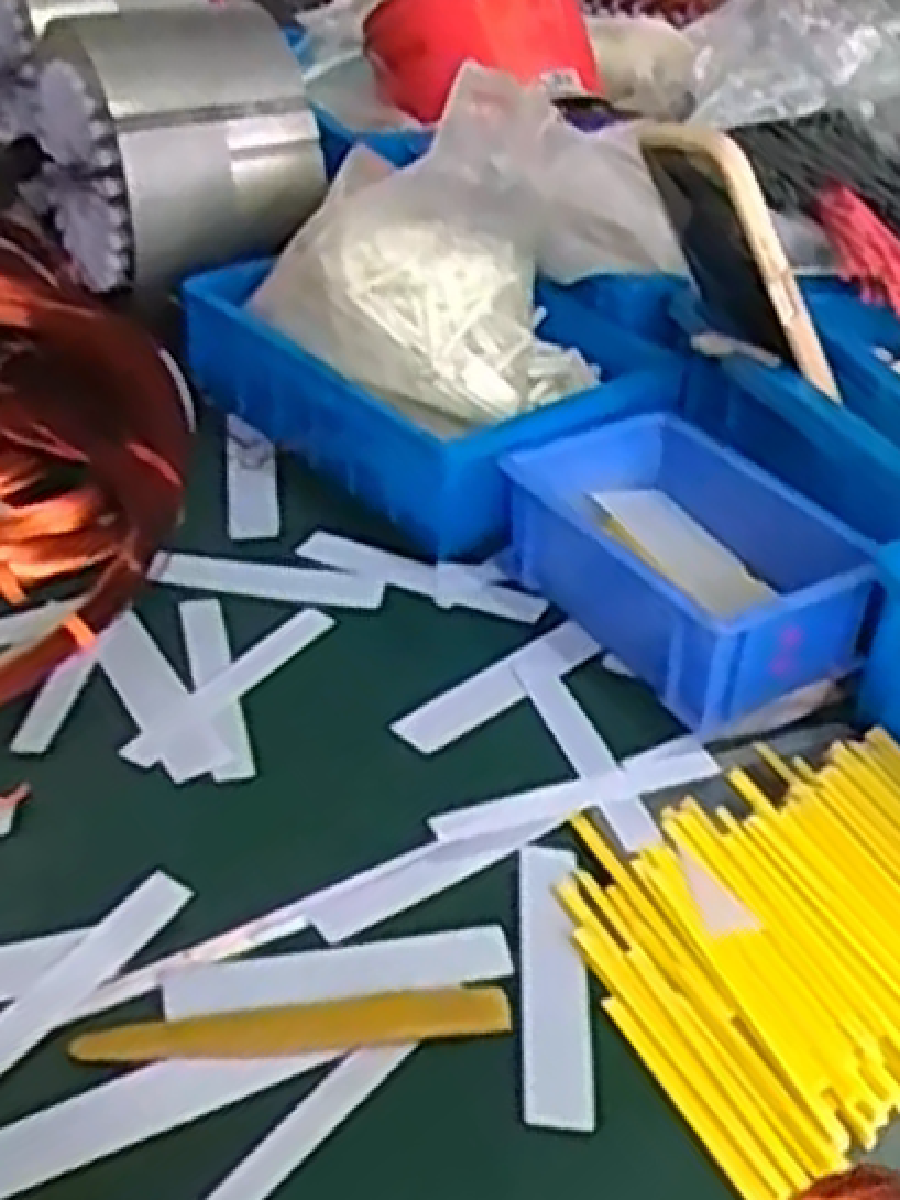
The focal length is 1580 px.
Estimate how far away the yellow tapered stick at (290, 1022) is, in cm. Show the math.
Opposite edges: (69, 1058), (511, 1005)
Physical size ~ 13.5 cm
Apparent size = sqrt((511 - 69)**2 + (1058 - 1005)**2) = 445 px
Distance from the camera = focal length * physical size / apparent size = 1580 * 13.5 / 445 = 47.9 cm
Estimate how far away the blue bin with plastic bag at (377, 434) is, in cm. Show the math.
Opposite edges: (181, 293), (679, 389)
Physical size ~ 23.6 cm
Apparent size = sqrt((679 - 181)**2 + (389 - 293)**2) = 507 px
Distance from the camera = focal length * physical size / apparent size = 1580 * 23.6 / 507 = 73.5 cm
